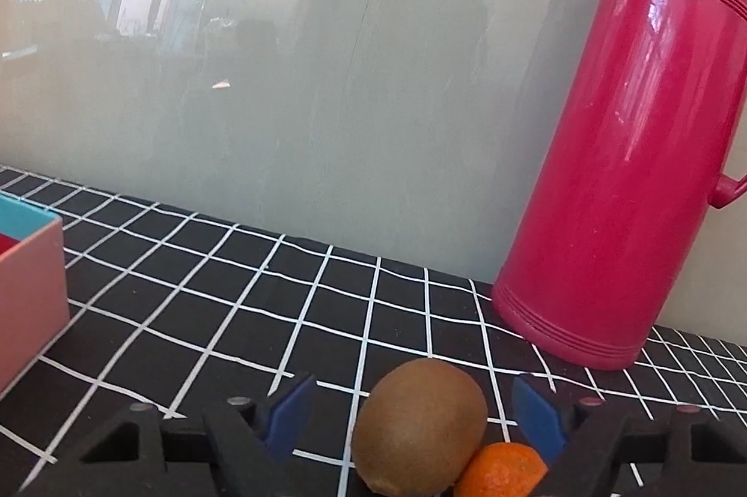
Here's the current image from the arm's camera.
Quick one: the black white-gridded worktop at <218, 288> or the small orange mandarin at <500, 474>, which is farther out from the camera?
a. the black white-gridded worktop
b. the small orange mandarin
a

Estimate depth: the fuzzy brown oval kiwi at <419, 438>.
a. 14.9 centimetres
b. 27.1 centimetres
a

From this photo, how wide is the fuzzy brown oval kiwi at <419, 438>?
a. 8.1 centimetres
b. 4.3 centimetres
b

